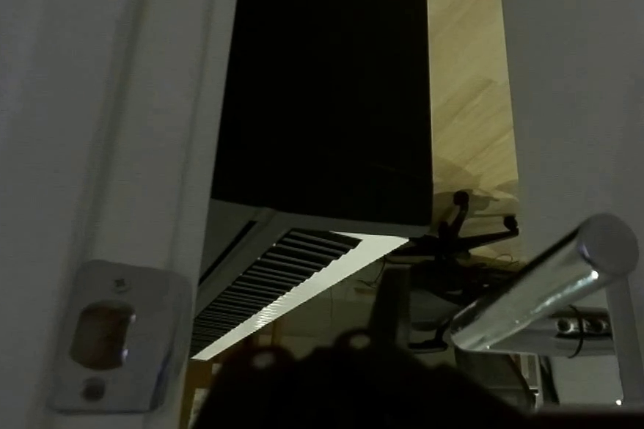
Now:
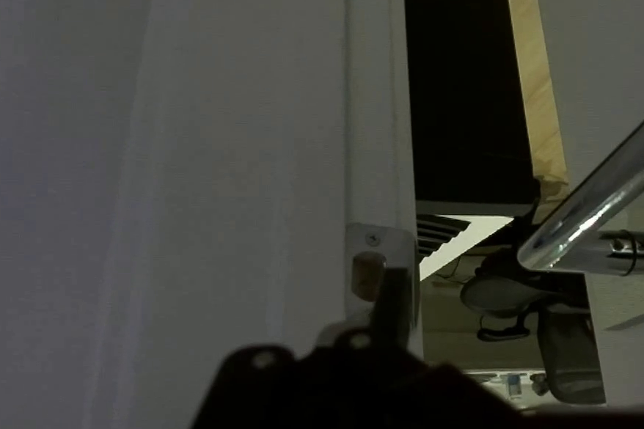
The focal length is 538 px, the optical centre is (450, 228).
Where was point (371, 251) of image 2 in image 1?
[116, 300]
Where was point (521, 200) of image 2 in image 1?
[418, 222]
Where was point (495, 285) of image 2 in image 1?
[416, 297]
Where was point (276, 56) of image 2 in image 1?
[12, 28]
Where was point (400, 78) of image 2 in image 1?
[211, 75]
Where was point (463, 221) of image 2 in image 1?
[350, 237]
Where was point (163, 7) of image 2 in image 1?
out of view
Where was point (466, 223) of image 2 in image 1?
[355, 240]
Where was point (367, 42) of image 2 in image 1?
[168, 26]
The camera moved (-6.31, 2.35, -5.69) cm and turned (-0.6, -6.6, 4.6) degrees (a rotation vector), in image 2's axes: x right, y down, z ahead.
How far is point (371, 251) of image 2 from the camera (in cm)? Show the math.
Same point in image 1: (116, 300)
Lens distortion: small
With the camera's turn undone = (116, 300) rotated by (0.6, 6.6, -4.6) degrees = (203, 313)
Shift in x = 203 - 371 = -168 px
Pixels from centre = 203 - 450 = -247 px
Depth = (focal length * move right - pixels from centre * move ahead) / shift = (538 * (-6.31) - (-247) * (-5.69)) / (-168) = (-3394.78 - 1405.43) / (-168) = -4800.21 / (-168) = 28.6 cm
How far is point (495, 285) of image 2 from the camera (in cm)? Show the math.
Same point in image 1: (416, 297)
Lens distortion: small
With the camera's turn undone = (416, 297) rotated by (0.6, 6.6, -4.6) degrees = (483, 291)
Shift in x = 483 - 495 = -12 px
Pixels from centre = 483 - 450 = 33 px
Depth = (focal length * move right - pixels from centre * move ahead) / shift = (538 * (-6.31) - 33 * (-5.69)) / (-12) = (-3394.78 - (-187.77)) / (-12) = -3207.01 / (-12) = 267.3 cm
